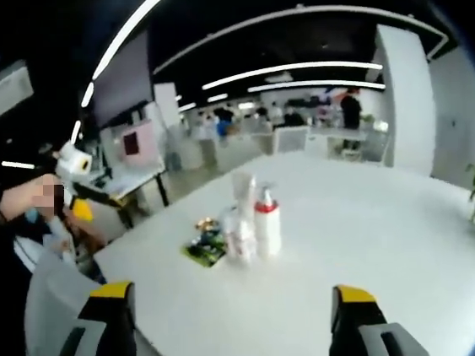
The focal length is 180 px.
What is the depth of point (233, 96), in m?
4.296
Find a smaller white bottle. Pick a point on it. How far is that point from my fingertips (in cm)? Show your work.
Where the fingertips would meet: pixel (244, 277), depth ~ 12.8 cm
Smaller white bottle: pixel (266, 207), depth ~ 32.3 cm
Ahead = object depth - fingertip depth = 32.3 - 12.8 = 19.5 cm
Right of the fingertips ~ 5.6 cm
Down from the fingertips ~ -4.8 cm
Straight-line distance = sqrt(ahead**2 + right**2 + down**2) = sqrt(19.5**2 + 5.6**2 + (-4.8)**2) = 20.8 cm
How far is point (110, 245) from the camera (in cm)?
51.6
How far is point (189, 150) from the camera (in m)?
3.797
